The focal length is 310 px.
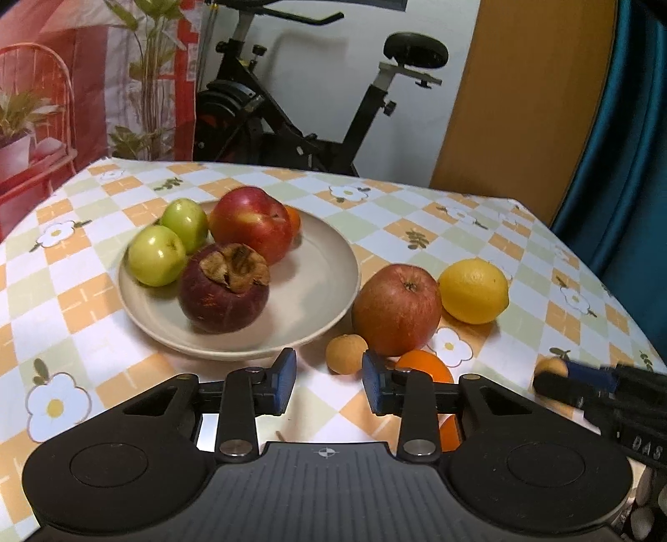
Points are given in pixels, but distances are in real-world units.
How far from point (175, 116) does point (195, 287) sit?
1021 millimetres

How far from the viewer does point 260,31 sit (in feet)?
3.390

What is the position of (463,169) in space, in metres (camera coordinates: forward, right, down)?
(0.610, 0.299, -0.247)

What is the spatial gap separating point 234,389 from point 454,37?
131.9 cm

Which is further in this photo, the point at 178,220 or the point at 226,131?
the point at 226,131

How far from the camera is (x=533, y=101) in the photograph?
45.8 centimetres

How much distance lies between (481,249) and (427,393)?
33.9cm

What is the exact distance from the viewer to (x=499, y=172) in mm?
579

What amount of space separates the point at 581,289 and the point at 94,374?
566mm

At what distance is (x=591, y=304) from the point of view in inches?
12.75

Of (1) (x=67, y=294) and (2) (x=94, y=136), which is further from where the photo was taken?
(2) (x=94, y=136)

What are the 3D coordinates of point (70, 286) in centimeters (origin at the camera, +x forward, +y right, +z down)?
(20.4, -22.5, 0.4)

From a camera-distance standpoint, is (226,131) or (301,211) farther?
(226,131)

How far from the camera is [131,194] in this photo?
1.112ft

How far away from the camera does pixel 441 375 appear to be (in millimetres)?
172

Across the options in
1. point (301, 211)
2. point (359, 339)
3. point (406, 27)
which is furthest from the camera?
point (406, 27)

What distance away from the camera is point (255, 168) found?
456mm

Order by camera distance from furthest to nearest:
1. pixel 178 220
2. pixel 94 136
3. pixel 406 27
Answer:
pixel 406 27 > pixel 94 136 > pixel 178 220

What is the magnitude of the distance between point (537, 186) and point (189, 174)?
0.687m

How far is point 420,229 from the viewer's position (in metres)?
0.380

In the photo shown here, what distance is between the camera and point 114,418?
0.205ft

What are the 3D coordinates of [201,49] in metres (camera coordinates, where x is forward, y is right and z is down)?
(1.085, -0.597, -1.102)

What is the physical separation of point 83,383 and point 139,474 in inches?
6.26
